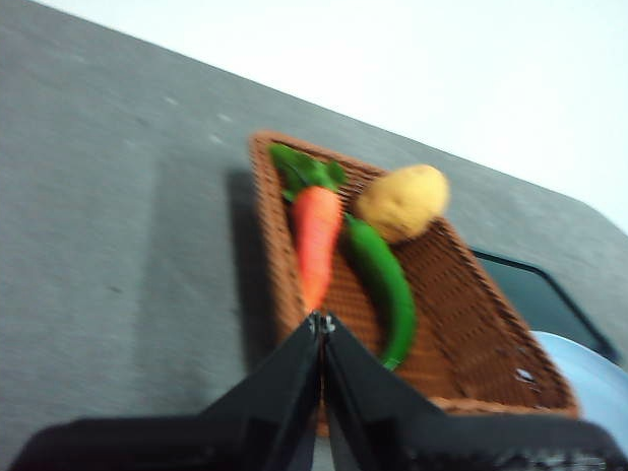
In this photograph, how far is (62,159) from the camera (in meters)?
0.355

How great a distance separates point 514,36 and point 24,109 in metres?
0.759

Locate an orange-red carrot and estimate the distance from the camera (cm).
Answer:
(316, 240), 34.8 cm

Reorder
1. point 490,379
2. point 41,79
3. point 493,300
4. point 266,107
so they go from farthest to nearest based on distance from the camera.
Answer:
point 266,107 > point 41,79 > point 493,300 > point 490,379

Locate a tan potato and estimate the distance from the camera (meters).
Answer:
(402, 201), 0.404 meters

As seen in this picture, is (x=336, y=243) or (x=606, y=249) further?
(x=606, y=249)

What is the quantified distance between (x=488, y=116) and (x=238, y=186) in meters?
0.639

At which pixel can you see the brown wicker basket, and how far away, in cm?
(466, 337), 34.7 cm

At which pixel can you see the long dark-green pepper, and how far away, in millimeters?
[384, 285], 349 millimeters

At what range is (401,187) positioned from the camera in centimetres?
40.7

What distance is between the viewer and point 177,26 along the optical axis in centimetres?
67.3

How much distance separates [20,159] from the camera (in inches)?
13.13

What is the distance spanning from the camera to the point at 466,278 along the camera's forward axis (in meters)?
0.374

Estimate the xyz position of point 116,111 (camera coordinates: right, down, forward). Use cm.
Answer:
(-19.3, -12.2, 45.8)

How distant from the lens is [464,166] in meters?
0.878

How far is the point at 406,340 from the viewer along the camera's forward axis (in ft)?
1.037

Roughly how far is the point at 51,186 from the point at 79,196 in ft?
0.063

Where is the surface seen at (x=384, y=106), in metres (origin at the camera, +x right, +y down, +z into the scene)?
(0.128, -0.235, 0.836)

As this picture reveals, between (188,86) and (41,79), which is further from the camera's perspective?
(188,86)

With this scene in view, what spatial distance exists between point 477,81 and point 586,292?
426 millimetres

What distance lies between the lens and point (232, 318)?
29.9 centimetres
